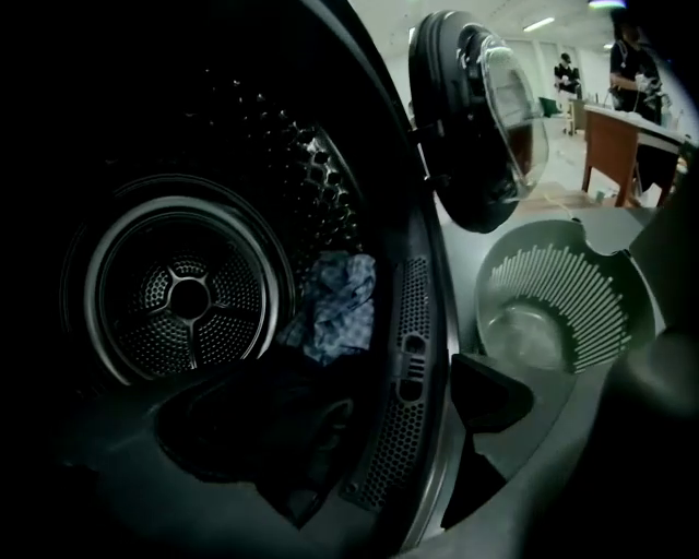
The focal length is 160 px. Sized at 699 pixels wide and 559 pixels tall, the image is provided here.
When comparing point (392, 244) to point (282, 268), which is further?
point (282, 268)

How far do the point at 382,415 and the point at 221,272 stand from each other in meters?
0.46

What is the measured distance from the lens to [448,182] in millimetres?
191

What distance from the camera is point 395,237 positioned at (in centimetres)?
24.3

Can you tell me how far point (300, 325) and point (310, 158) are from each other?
32.9 centimetres

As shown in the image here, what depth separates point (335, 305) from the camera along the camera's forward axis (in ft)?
1.03

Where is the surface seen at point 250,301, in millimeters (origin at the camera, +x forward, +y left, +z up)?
(421, 289, -67)

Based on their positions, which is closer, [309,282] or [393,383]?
[393,383]

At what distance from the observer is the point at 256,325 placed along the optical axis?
42.6 centimetres

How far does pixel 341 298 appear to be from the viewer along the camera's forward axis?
31.4cm

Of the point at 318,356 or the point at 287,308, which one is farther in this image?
the point at 287,308

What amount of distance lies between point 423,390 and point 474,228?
29.6cm

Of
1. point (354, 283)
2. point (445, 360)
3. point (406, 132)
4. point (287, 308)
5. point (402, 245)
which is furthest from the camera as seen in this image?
point (287, 308)

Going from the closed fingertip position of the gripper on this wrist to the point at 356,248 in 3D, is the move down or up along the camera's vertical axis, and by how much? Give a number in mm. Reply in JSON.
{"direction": "up", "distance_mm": 119}

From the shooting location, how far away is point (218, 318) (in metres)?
0.34

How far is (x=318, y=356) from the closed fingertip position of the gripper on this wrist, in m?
0.20

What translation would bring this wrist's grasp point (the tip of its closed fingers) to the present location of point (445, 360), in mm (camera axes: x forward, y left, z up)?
(70, -107, -51)

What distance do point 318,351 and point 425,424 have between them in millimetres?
203

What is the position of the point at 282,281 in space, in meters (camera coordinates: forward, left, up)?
(0.479, 0.215, -0.009)

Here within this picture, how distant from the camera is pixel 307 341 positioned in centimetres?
29.1

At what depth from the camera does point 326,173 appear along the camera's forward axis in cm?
28.4

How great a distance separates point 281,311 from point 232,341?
0.16 metres

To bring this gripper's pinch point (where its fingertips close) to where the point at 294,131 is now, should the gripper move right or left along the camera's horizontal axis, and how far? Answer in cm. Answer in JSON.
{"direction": "left", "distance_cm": 11.2}

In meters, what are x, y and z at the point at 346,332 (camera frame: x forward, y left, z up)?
(0.294, 0.012, -0.100)

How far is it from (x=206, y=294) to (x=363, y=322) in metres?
0.38

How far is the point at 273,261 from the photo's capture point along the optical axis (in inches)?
18.38

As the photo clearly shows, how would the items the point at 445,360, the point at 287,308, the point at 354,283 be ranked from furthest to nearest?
the point at 287,308
the point at 354,283
the point at 445,360
